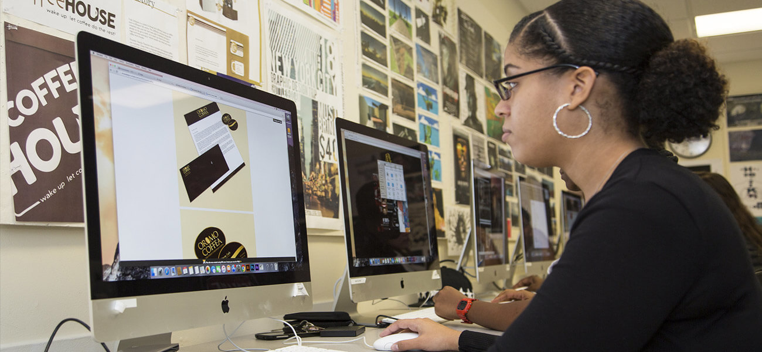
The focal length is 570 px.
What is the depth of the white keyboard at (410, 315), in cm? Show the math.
Opposite edges: (381, 321), (446, 320)
Actual span: about 18.8 cm
Span in pixels = sqrt((446 - 381)^2 + (321 - 320)^2) = 65 px
Depth = focal length * actual span / span in pixels = 570 * 18.8 / 65 = 164.9 cm
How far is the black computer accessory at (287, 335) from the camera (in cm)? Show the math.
Opposite edges: (254, 335), (319, 335)
Actual span: about 15.3 cm
Span in pixels = 319 - 254 = 65 px
Depth = focal length * actual span / span in pixels = 570 * 15.3 / 65 = 134.2 cm
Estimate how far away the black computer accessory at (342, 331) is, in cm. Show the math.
Opposite edges: (319, 333), (365, 330)
Actual span: about 10.8 cm
Span in pixels = sqrt((365 - 319)^2 + (333 - 330)^2) = 46 px
Depth = focal length * actual span / span in pixels = 570 * 10.8 / 46 = 133.8 cm
